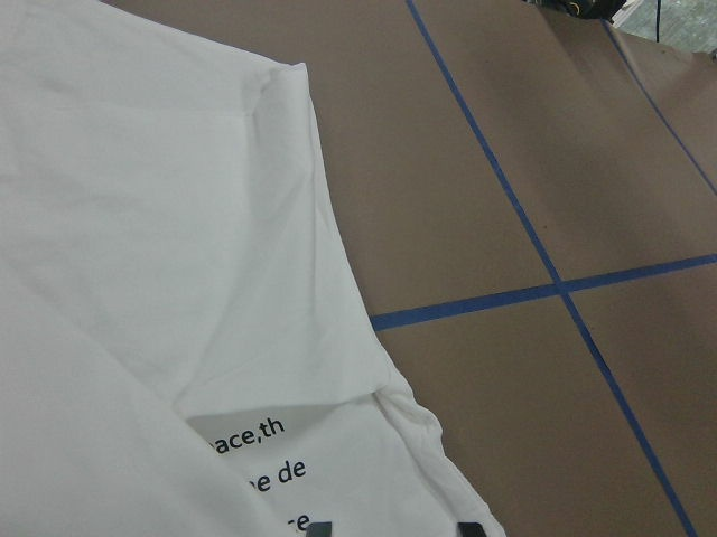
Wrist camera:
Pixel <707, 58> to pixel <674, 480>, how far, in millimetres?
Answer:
roughly 942 mm
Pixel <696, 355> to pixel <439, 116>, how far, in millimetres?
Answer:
roughly 310 mm
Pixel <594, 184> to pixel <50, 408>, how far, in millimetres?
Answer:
roughly 505 mm
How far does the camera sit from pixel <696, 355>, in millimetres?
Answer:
Estimated at 459 mm.
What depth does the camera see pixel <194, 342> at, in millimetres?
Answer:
Depth: 252 mm.
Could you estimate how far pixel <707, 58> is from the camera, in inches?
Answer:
38.8 in or so.
